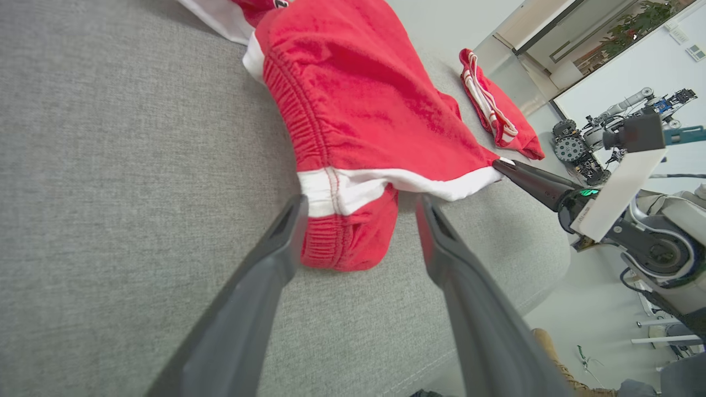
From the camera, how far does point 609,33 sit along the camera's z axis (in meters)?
3.142

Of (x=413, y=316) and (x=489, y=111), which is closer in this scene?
(x=413, y=316)

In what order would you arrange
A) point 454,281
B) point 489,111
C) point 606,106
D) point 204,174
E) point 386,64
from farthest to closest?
point 606,106, point 489,111, point 386,64, point 204,174, point 454,281

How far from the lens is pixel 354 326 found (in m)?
0.162

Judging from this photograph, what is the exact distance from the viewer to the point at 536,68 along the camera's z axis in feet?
12.050

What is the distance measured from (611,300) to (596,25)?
3.611 metres

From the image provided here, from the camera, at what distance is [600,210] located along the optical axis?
22.0cm

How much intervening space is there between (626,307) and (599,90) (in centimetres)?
252.1

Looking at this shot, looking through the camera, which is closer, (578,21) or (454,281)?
(454,281)

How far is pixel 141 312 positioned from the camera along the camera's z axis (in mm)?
107

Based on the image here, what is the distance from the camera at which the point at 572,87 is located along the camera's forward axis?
3.264m

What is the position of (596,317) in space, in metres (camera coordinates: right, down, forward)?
(1.413, 0.746, 1.472)

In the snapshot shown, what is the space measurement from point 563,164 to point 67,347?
2.987 metres

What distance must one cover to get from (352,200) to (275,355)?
8.9cm

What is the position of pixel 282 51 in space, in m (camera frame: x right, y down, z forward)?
(-0.033, -0.065, 0.124)

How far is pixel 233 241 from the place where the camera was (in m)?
0.137

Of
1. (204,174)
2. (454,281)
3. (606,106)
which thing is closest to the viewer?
(454,281)

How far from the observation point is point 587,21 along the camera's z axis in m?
3.277

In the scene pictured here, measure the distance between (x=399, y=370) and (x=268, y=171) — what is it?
15.3cm

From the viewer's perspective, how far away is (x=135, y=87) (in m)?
0.137

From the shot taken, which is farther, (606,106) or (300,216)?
(606,106)

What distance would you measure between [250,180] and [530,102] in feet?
11.864

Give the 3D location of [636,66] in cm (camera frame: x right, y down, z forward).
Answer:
(309.3, -133.8, 271.9)
